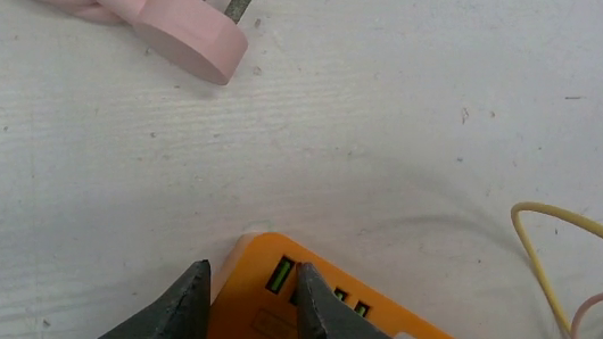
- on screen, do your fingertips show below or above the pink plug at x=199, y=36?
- below
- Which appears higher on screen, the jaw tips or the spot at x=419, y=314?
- the jaw tips
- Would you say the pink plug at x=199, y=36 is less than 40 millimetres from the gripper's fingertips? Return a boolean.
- false
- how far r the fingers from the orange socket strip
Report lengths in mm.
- 15 millimetres
